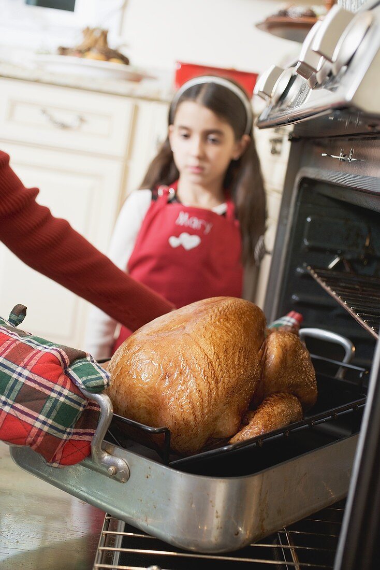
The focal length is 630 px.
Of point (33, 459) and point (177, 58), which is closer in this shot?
point (33, 459)

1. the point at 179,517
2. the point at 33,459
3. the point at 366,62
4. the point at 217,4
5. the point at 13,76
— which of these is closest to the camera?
the point at 366,62

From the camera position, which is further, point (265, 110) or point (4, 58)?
point (4, 58)

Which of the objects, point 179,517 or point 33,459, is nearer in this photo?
point 179,517

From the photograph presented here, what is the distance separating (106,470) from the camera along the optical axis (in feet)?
2.01

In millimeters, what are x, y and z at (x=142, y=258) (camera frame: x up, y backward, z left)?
(74, -1749, 131)

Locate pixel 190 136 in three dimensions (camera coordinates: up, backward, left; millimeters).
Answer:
(409, -1745, -1)

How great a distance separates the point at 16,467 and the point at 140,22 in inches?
101

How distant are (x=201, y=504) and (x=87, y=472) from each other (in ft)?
0.45

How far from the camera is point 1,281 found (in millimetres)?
2264

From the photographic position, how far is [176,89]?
2158mm

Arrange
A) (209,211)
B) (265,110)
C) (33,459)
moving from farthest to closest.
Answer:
(209,211) → (265,110) → (33,459)

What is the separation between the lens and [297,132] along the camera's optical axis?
1.00m

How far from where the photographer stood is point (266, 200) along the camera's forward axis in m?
1.86

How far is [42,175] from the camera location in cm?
222

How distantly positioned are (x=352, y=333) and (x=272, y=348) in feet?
1.63

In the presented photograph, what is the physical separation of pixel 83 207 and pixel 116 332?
48 centimetres

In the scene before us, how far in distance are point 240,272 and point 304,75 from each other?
1220 mm

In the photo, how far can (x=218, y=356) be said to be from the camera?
72 cm

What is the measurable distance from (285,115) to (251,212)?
1.09m

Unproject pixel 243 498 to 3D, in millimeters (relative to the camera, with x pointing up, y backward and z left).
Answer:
(-192, -568, -48)

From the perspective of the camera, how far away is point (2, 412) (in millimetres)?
597

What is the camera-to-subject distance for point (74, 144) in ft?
7.21
